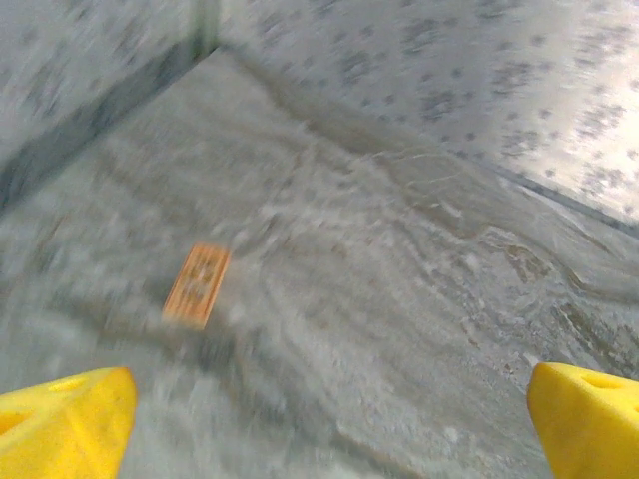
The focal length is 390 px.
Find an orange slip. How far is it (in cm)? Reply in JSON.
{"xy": [198, 284], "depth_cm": 28.0}
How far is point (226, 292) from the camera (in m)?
0.298
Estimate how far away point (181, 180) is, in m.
0.352
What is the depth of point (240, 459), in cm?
23.5
